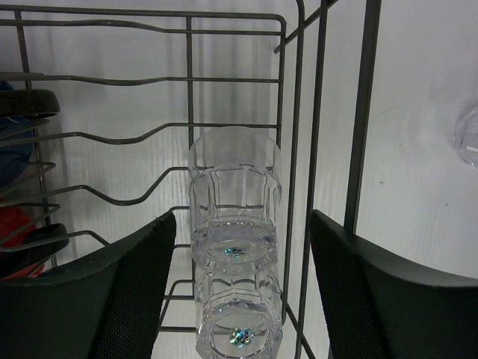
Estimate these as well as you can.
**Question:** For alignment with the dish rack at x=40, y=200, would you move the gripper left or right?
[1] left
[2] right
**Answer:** [1] left

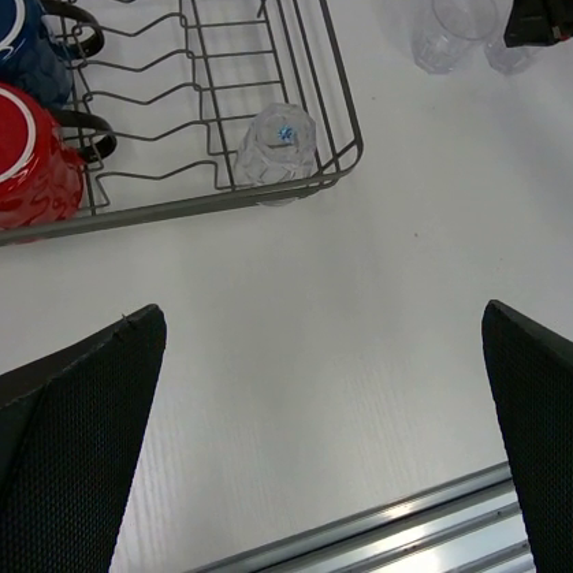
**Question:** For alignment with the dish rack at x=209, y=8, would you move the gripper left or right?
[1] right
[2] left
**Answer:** [2] left

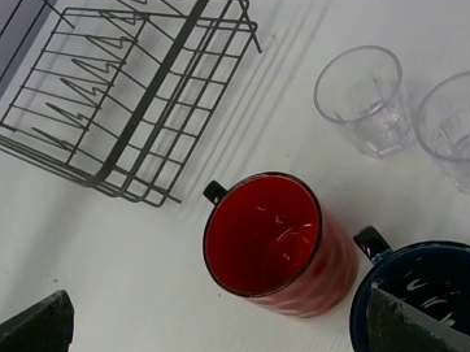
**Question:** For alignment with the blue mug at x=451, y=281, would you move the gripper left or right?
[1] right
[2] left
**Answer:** [1] right

